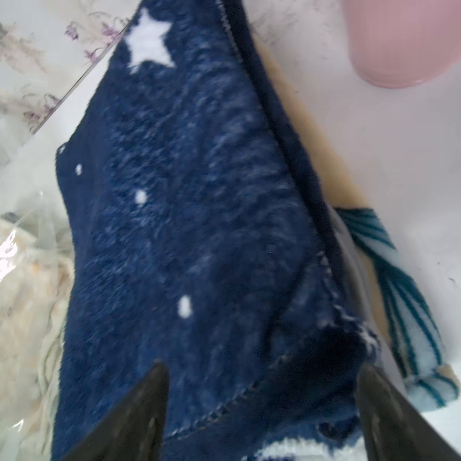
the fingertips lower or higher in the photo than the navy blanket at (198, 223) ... lower
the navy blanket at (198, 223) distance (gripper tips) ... 88 mm
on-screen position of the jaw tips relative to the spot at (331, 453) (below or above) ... above
